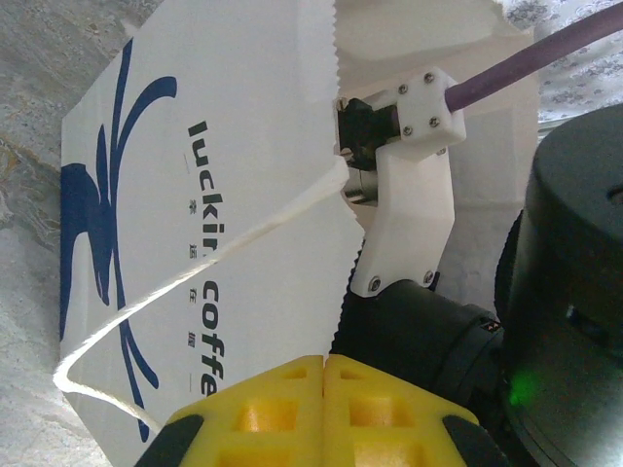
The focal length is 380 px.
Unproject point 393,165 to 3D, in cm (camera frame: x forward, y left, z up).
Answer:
(13.6, -2.8, 2.4)

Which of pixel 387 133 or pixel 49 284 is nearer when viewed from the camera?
pixel 387 133

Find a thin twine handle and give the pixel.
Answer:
(209, 258)

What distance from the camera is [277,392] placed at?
7.1cm

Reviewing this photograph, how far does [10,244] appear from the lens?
273 millimetres

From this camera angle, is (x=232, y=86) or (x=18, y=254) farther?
(x=18, y=254)

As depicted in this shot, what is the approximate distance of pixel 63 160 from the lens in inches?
11.22

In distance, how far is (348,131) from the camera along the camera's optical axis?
0.140m

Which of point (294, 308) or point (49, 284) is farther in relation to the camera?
point (49, 284)

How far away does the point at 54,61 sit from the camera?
29.0cm

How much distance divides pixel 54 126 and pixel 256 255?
27.0 centimetres

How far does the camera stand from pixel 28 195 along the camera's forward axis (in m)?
0.280

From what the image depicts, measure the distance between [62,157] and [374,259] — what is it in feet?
0.885

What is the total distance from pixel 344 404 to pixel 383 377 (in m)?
0.013

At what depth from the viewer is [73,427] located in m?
0.300

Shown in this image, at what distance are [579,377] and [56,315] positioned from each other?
33.8 centimetres

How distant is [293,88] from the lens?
0.097 meters

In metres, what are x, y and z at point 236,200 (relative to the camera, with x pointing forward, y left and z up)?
(0.118, 0.025, 0.010)
